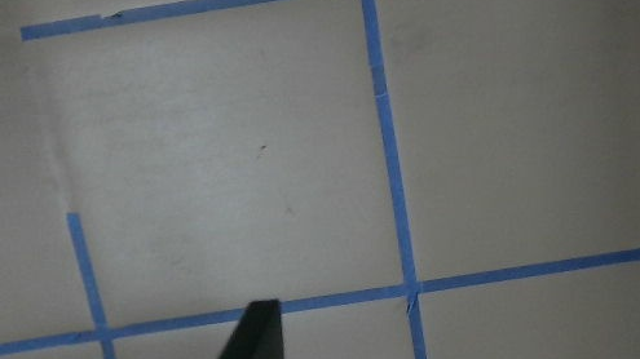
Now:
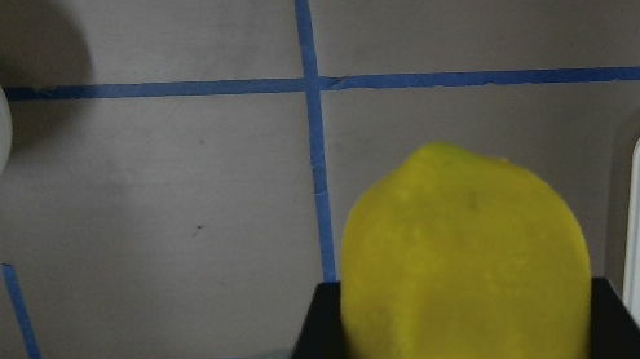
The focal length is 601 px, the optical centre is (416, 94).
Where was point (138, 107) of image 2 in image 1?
[200, 23]
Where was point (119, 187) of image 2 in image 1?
[184, 111]
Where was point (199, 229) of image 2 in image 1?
[264, 149]
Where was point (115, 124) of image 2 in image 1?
[179, 43]
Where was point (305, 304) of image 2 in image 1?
[376, 224]
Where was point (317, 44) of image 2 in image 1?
out of view
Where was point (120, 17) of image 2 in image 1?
out of view
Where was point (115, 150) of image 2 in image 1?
[179, 71]
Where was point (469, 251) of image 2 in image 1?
out of view
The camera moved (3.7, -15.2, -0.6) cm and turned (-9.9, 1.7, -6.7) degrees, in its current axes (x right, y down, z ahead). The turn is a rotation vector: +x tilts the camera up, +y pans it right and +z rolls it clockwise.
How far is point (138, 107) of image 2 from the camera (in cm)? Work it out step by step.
Match in image 1: (200, 23)
Lens distortion: small
Corrected for the turn = (200, 23) rotated by (9.9, -1.7, 6.7) degrees = (187, -114)
Parallax in y = -114 - 107 = -221 px
Pixels from centre = -114 - 94 = -208 px
Depth = (focal length * move down - pixels from centre * move ahead) / parallax = (601 * (-15.2) - (-208) * (-0.6)) / (-221) = (-9135.2 - 124.8) / (-221) = -9260 / (-221) = 41.9 cm
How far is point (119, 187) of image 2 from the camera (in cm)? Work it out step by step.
Match in image 1: (184, 111)
Lens distortion: small
Corrected for the turn = (184, 111) rotated by (9.9, -1.7, 6.7) degrees = (166, -23)
Parallax in y = -23 - 187 = -210 px
Pixels from centre = -23 - 94 = -117 px
Depth = (focal length * move down - pixels from centre * move ahead) / parallax = (601 * (-15.2) - (-117) * (-0.6)) / (-210) = (-9135.2 - 70.2) / (-210) = -9205.4 / (-210) = 43.8 cm
